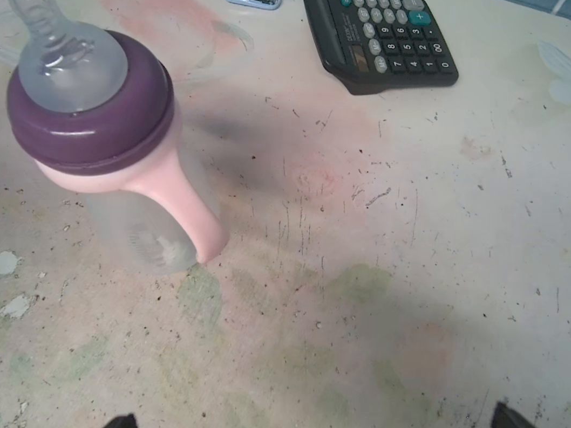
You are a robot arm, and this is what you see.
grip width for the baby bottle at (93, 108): 6.8 cm.
